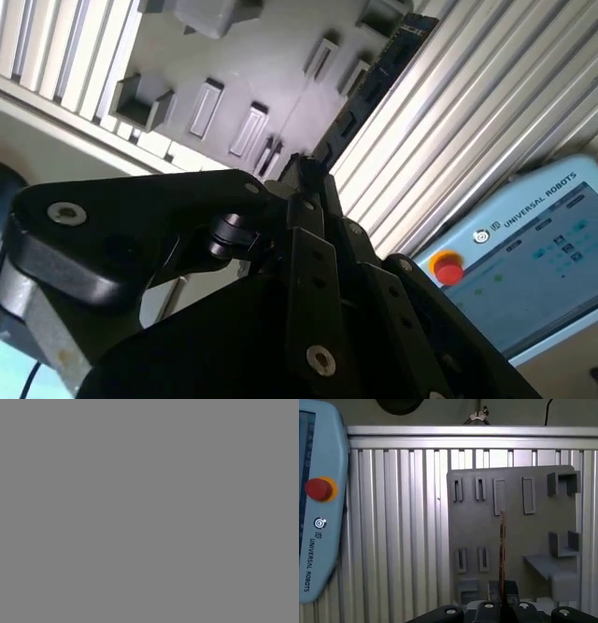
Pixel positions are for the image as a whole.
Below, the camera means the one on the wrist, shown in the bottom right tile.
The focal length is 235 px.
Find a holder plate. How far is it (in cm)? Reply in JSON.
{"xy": [470, 526], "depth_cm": 37.0}
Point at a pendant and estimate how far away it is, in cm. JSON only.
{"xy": [309, 539], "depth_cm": 33.3}
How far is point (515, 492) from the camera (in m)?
0.370
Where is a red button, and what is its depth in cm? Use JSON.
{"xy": [319, 488], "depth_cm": 31.2}
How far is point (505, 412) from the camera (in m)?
1.152
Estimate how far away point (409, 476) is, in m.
0.370
